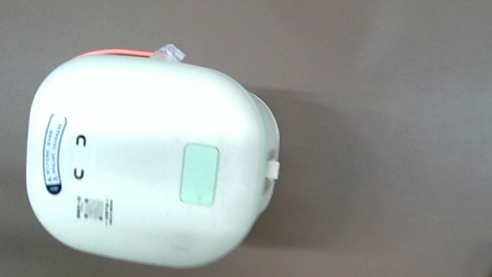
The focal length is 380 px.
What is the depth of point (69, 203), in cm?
28.9
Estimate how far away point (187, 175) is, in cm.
27.9
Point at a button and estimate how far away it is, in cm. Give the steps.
Location: (200, 173)
Endpoints: (196, 205), (202, 145)
Span in the image = sqrt((202 - 196)^2 + (205 - 145)^2) = 60 px
Real span ≈ 4.4 cm
Depth = focal length * real span / span in the image = 380 * 4.4 / 60 = 27.9 cm
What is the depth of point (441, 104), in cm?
43.6
